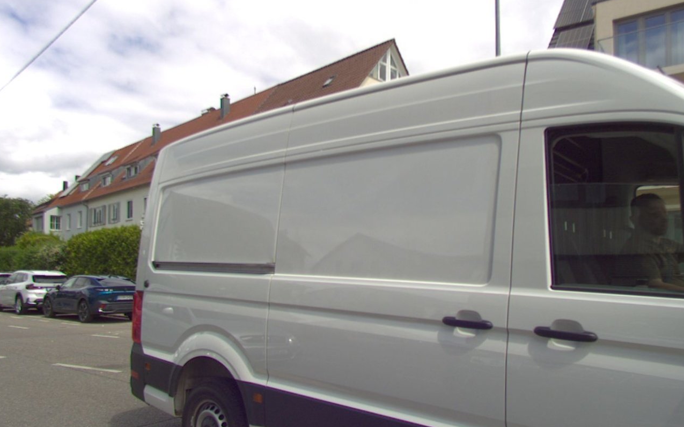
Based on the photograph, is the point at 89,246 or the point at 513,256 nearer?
the point at 513,256

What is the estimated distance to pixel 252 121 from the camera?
381 centimetres

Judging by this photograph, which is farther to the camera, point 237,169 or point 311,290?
point 237,169

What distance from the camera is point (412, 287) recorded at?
2.65 meters

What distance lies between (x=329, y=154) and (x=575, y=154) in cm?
180

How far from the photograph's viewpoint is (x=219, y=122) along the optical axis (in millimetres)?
4080

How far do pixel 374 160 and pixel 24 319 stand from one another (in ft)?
64.6

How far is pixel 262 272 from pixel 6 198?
170 ft

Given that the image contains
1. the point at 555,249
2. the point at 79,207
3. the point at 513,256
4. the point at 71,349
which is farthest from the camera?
the point at 79,207

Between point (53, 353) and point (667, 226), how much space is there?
35.0 ft

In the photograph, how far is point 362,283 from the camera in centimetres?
287

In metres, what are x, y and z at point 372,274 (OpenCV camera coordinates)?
(0.16, 0.32, 2.86)

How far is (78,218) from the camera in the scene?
4888 cm

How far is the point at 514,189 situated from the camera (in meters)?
2.48

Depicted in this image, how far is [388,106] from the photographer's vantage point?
120 inches

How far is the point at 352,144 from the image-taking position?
311 centimetres

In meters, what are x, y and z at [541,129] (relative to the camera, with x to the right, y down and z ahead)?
(0.91, -0.37, 2.47)

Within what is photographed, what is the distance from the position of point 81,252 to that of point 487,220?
26125 millimetres

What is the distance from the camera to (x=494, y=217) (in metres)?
2.48

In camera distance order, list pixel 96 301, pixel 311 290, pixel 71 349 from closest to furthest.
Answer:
pixel 311 290 < pixel 71 349 < pixel 96 301

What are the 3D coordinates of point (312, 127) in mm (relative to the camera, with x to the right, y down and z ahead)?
(-181, -514, 3378)

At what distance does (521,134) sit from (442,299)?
2.76ft

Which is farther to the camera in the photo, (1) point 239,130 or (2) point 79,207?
(2) point 79,207
